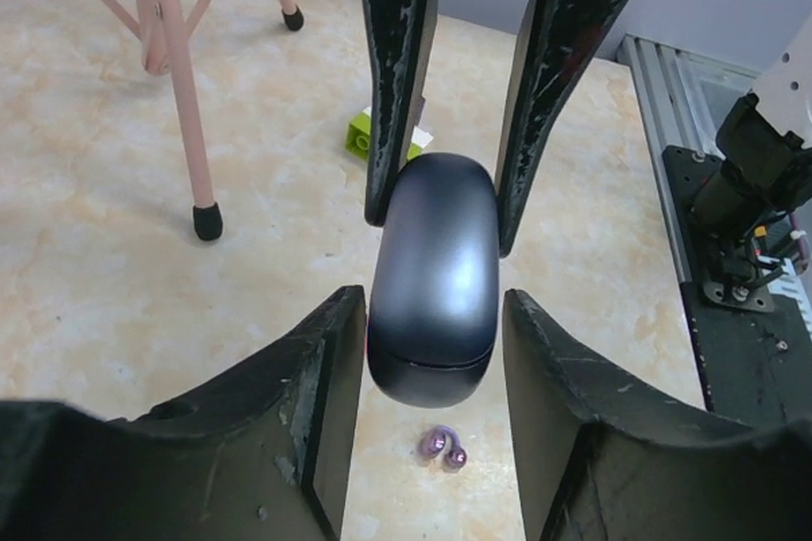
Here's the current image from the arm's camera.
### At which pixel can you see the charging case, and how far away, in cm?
(x=435, y=277), 11.8 cm

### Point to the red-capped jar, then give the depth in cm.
can't see any red-capped jar

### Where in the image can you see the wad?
can't see any wad

